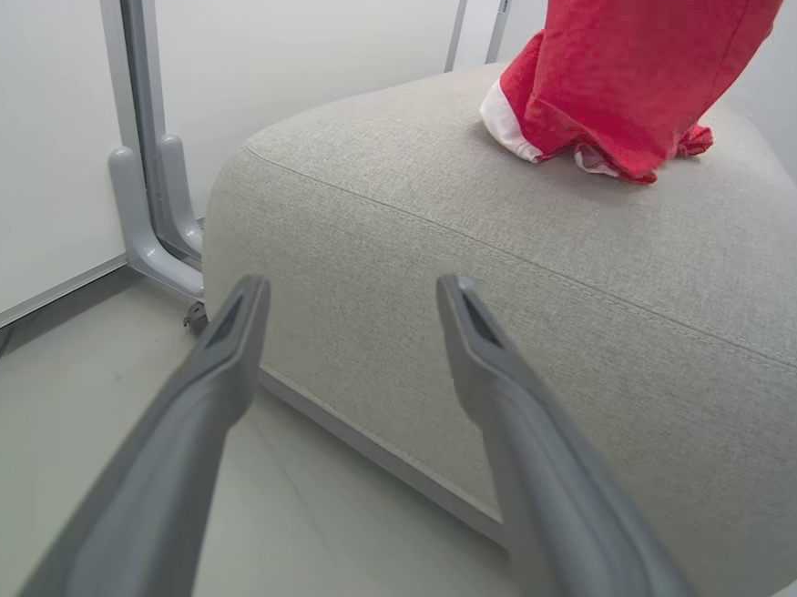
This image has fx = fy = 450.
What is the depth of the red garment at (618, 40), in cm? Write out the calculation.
Real size ≈ 13.2 cm
Endpoints: (548, 8), (724, 89)
Size in the image = √((724 - 548)² + (89 - 8)²) = 194 px
Distance = focal length × real size / size in the image = 450 × 13.2 / 194 = 30.6 cm
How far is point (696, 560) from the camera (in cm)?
27.8
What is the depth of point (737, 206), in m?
0.354
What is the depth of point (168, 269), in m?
0.675
